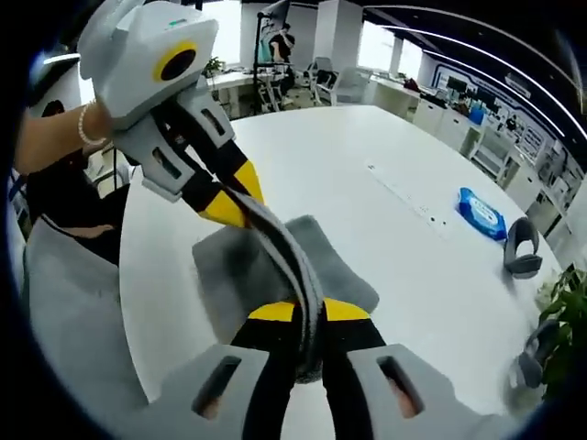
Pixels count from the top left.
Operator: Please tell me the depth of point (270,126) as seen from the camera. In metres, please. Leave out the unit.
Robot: 0.603
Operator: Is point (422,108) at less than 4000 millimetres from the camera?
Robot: Yes.
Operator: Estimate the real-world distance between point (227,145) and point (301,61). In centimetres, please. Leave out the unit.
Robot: 467.3
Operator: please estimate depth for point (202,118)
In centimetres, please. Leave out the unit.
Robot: 11.9
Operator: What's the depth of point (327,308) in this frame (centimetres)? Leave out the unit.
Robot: 9.2
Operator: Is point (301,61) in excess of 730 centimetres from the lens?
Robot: No.
